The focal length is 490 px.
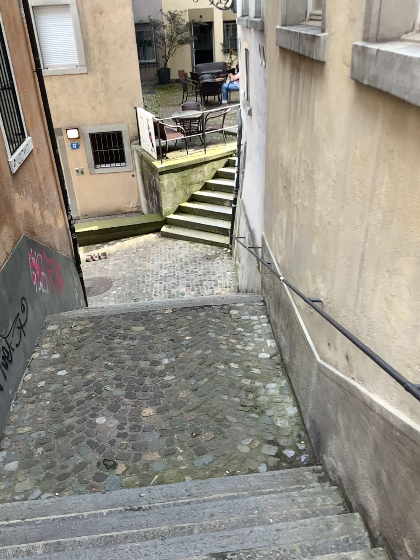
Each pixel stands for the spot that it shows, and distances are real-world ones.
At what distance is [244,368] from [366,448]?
2.15 meters

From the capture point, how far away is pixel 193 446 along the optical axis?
11.9ft

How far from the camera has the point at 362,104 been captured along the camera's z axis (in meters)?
2.13

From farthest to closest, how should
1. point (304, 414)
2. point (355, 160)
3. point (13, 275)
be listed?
point (13, 275)
point (304, 414)
point (355, 160)

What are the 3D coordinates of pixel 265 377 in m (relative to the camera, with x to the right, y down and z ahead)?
(0.49, 0.86, 4.32)

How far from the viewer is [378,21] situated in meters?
2.03

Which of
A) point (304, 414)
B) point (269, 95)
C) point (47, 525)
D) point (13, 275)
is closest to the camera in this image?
point (47, 525)

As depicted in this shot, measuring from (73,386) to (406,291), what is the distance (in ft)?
10.6

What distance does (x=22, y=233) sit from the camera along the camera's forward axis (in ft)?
16.1

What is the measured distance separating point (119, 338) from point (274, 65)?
2.89m

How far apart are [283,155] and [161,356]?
2.15 metres

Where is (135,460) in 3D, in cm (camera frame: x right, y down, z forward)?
(-53, 129, 351)

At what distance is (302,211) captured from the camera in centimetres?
341

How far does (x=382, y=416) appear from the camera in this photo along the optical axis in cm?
211

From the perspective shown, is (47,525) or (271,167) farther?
(271,167)

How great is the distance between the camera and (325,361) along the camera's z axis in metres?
3.06

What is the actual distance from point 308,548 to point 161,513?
89 centimetres

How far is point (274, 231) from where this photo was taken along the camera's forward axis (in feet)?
14.3

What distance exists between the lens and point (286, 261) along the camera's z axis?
4040 millimetres

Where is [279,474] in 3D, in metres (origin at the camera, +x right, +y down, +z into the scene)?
(0.45, 1.26, 3.18)

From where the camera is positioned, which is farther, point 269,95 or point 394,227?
point 269,95

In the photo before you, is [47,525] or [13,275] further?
[13,275]

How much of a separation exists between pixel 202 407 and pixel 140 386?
24.3 inches
